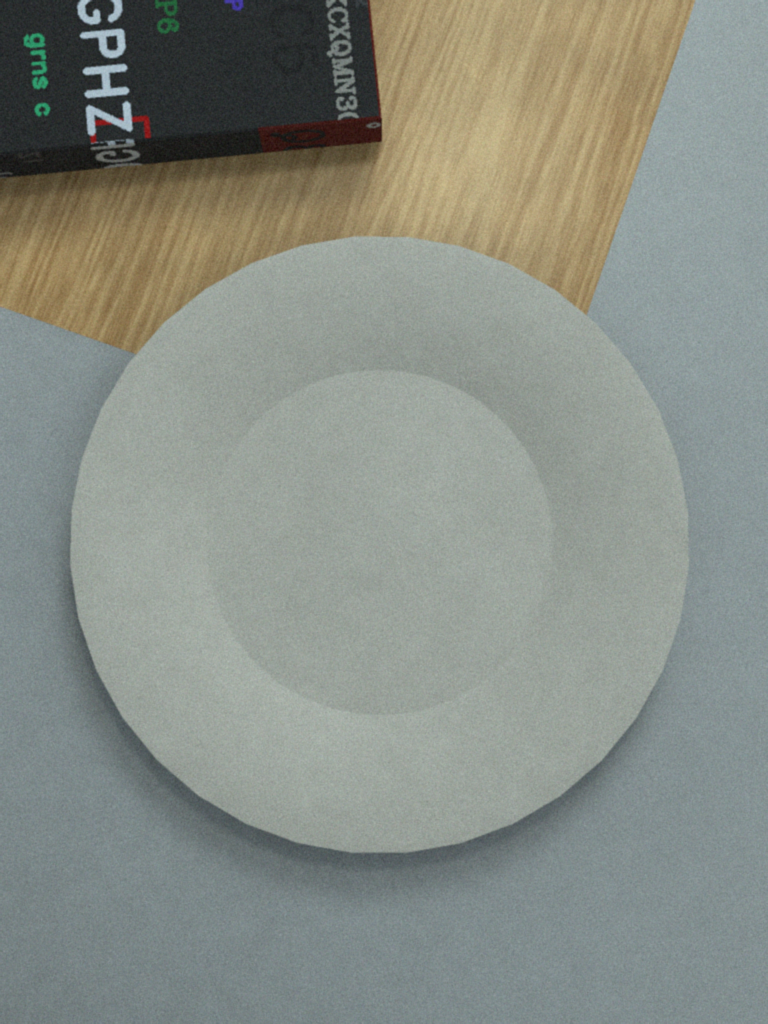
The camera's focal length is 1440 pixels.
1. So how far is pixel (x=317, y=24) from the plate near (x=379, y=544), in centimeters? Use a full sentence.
A straight line from pixel (x=317, y=24) to the plate near (x=379, y=544) would be 17.9 cm long.
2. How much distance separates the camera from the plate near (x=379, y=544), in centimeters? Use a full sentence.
The scene depth at the plate near (x=379, y=544) is 49.3 cm.
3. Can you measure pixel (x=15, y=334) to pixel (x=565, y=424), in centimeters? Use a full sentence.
The actual distance between pixel (x=15, y=334) and pixel (x=565, y=424) is close to 19.4 cm.
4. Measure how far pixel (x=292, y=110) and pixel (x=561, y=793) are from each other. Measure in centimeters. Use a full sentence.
A string stretched from pixel (x=292, y=110) to pixel (x=561, y=793) would measure 24.6 cm.
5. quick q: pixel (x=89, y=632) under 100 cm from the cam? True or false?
True.
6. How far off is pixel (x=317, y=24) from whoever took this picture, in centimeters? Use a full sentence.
Pixel (x=317, y=24) is at a depth of 49.1 cm.
